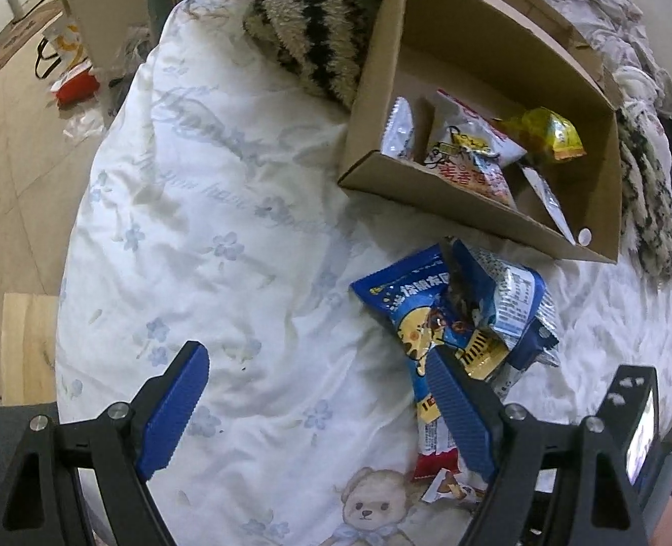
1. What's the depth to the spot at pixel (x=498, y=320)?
I'd estimate 176mm.
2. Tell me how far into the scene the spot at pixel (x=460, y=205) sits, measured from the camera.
Its depth is about 208mm.
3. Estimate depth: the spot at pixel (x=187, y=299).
Close to 193mm.
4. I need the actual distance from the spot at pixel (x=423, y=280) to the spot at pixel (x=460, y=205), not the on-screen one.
approx 61mm
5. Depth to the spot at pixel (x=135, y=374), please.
About 169mm from the camera.
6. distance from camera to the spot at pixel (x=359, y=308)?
It's roughly 224mm from the lens.
